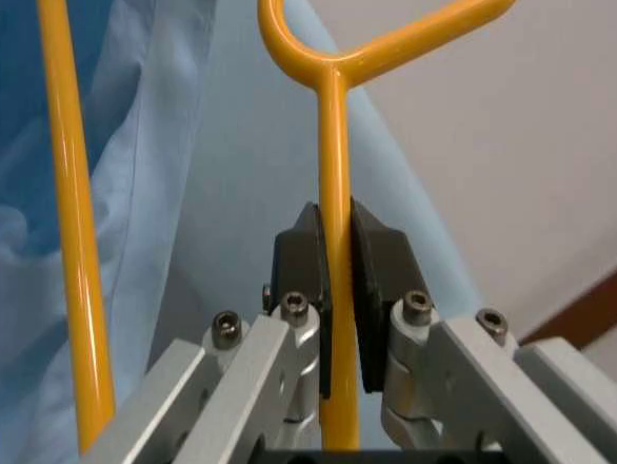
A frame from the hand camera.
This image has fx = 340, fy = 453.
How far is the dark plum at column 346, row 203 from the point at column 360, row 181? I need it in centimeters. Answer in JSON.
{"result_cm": null}
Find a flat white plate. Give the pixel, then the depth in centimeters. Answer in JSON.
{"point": null, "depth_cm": null}
How far from the point at column 538, row 26 is the point at column 237, row 2? I need it in centimeters. Answer in JSON.
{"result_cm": 47.4}
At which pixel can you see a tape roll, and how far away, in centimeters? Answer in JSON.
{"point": null, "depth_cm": null}
Point to a pale wall, then give the depth in centimeters. Answer in JSON.
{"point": [556, 133], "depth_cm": 56.9}
